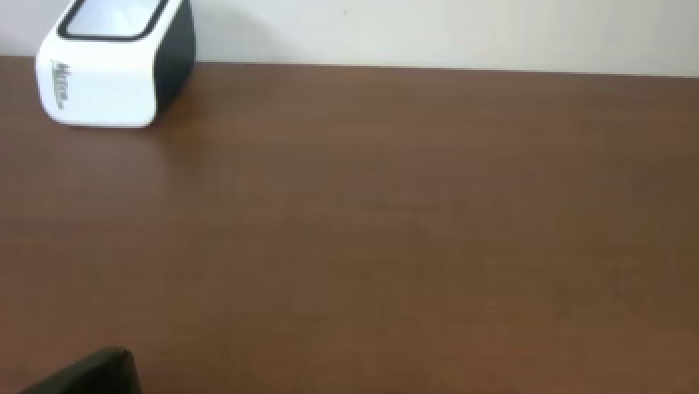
viewer distance to point (x=19, y=77) = 62.1 cm
depth reading for point (x=597, y=153) = 47.2 cm
nearer of point (x=77, y=85) and point (x=45, y=277) = point (x=45, y=277)
farther item, point (x=285, y=295) vs point (x=113, y=69) = point (x=113, y=69)
distance from camera to point (x=595, y=205) = 41.7 cm
range point (x=77, y=85) to point (x=595, y=205) = 39.0 cm
